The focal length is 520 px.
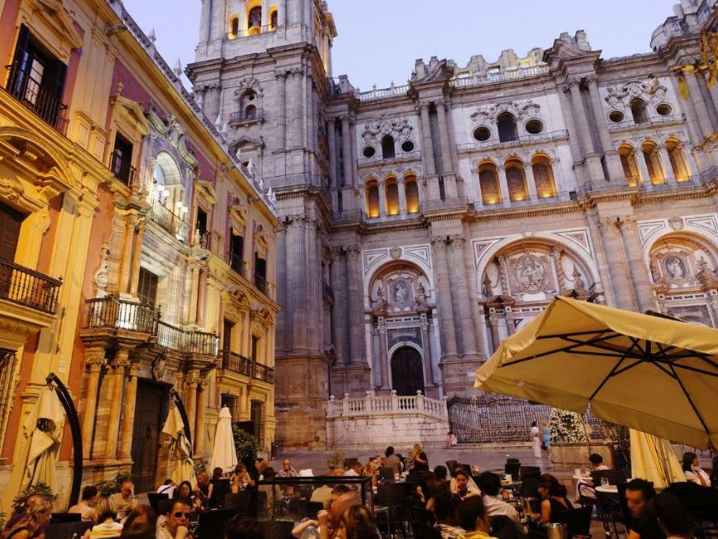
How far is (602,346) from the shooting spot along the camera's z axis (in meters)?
5.29

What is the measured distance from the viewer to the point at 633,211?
29.4 meters

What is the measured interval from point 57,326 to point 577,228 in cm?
2743

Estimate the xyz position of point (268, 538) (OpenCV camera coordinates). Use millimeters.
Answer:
(-824, 2428, 4696)

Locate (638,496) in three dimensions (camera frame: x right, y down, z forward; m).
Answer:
(2.39, 1.95, 4.62)

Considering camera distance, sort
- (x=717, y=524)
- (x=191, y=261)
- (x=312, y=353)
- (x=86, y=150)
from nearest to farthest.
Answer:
(x=717, y=524) < (x=86, y=150) < (x=191, y=261) < (x=312, y=353)

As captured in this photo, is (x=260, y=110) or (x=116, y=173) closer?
(x=116, y=173)

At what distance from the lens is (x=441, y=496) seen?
483 centimetres

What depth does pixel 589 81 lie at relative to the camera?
32.4m

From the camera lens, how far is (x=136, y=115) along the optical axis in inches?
504

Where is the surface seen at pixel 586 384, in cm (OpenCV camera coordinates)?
(257, 131, 610)

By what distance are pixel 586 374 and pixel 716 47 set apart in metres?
3.48

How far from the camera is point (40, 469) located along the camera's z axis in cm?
727

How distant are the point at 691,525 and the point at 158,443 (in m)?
11.7

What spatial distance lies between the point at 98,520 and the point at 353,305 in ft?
80.7

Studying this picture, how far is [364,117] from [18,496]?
31.5 metres

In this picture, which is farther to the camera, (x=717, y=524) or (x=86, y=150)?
(x=86, y=150)

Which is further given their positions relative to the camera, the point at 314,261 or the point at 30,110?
the point at 314,261

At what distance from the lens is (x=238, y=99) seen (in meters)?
30.3

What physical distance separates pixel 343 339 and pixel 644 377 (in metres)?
24.0

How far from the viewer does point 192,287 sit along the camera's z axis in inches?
570

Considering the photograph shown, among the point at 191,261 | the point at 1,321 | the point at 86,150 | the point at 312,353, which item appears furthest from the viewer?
the point at 312,353

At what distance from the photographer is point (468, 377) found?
26.3 m
